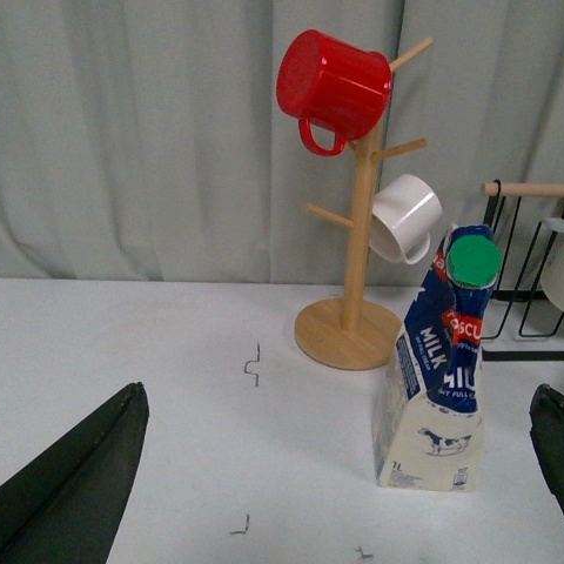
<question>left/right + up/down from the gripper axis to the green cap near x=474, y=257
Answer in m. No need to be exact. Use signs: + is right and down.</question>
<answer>[+0.10, +0.05]</answer>
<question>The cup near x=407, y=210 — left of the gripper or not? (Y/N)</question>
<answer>N</answer>
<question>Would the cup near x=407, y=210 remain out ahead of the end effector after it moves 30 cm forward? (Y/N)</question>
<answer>Y</answer>
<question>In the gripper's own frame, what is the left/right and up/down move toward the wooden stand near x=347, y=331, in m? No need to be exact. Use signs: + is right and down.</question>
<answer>[+0.06, +0.23]</answer>
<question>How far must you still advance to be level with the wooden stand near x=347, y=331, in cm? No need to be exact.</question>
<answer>35</answer>
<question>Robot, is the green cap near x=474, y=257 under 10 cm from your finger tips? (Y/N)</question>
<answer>N</answer>
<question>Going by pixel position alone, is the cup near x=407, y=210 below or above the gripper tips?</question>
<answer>above</answer>
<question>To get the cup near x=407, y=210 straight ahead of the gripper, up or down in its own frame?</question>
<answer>down</answer>
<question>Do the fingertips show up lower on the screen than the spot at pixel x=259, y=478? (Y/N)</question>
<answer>N</answer>
